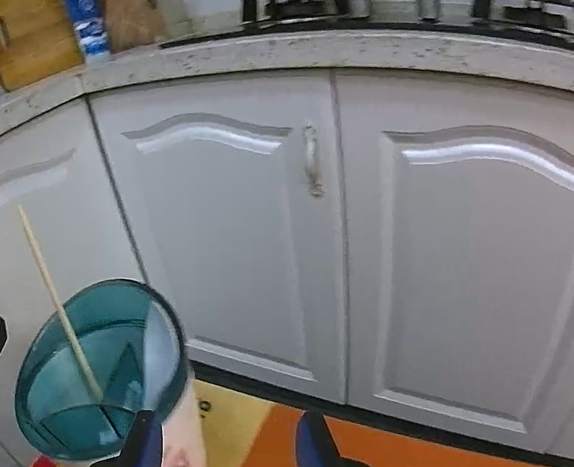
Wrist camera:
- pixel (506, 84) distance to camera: 45.8 cm.
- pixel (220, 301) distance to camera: 87.5 cm.
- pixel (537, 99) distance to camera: 45.1 cm.
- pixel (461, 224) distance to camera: 58.0 cm.
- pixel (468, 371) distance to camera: 69.7 cm.
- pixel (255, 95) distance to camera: 60.5 cm.
